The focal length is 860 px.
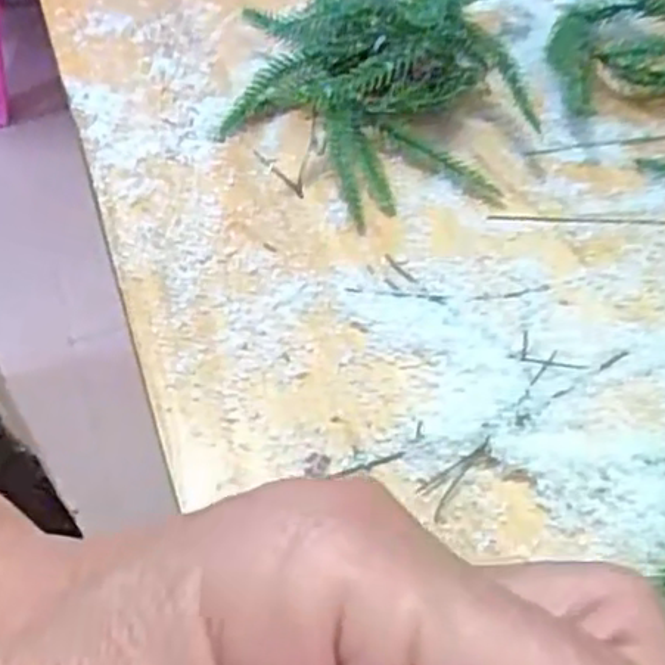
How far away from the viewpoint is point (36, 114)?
5.117 feet

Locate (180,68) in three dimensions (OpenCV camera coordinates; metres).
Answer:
(-0.074, -0.128, 0.410)

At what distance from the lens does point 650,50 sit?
0.380m

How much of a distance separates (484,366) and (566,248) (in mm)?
72

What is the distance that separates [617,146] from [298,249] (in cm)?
14.7

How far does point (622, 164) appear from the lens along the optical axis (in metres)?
0.368

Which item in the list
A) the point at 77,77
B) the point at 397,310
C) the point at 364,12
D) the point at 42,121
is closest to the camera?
the point at 397,310

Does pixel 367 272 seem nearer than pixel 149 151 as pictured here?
Yes

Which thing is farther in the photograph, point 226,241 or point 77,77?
point 77,77

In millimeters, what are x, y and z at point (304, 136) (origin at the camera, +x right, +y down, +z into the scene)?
(-12, -87, 378)

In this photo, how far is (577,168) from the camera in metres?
0.364

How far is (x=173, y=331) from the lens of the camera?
311mm

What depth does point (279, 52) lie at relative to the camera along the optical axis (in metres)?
0.395

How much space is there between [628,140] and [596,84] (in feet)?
0.131

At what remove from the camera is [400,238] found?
338 millimetres

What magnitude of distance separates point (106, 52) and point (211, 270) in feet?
0.538

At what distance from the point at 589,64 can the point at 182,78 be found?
0.188 metres

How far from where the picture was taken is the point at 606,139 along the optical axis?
1.232 feet

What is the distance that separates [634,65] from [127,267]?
24.0 cm

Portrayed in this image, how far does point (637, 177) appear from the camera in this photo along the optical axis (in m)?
0.363

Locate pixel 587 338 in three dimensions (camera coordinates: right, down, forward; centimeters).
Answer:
(8.9, 0.2, 30.5)

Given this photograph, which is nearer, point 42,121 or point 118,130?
point 118,130

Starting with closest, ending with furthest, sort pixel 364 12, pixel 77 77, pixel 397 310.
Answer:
1. pixel 397 310
2. pixel 364 12
3. pixel 77 77
